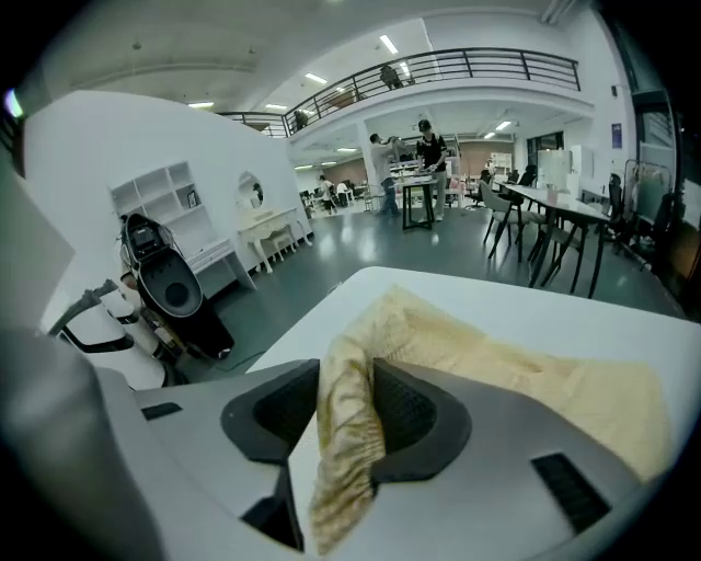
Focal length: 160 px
(1) farther from camera: the surface at <312, 140> than the surface at <246, 181>? (yes/no)
Solution: Yes.
(2) farther from camera: the surface at <250, 293> than the surface at <269, 187>? (yes/no)
Solution: No.
(3) farther from camera: the surface at <243, 209> than the surface at <244, 312>? (yes/no)
Solution: Yes.
(4) depth from camera for the surface at <268, 213>
Use feet. A rough figure will do.
Solution: 9
